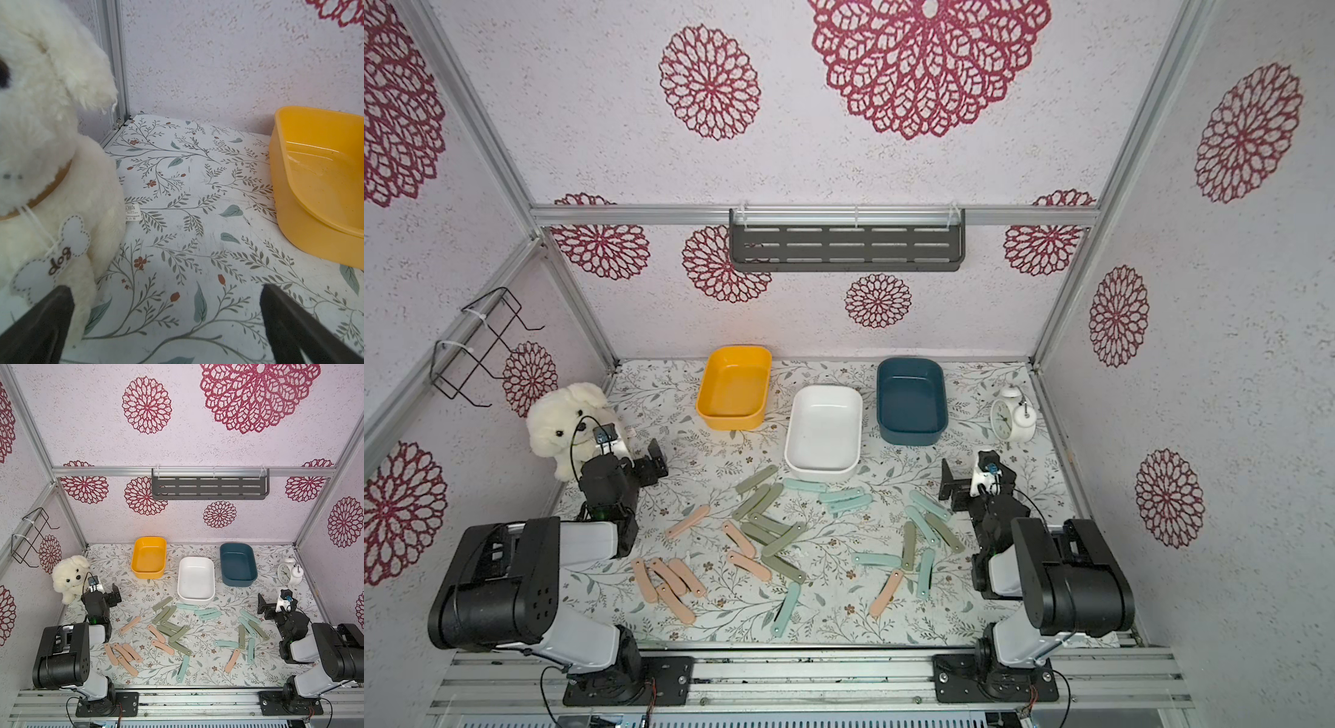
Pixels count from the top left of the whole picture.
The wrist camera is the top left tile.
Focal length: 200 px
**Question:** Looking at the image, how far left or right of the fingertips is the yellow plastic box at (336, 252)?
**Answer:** right by 16.4 cm

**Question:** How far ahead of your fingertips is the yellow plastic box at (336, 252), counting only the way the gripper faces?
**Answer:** 8.8 cm

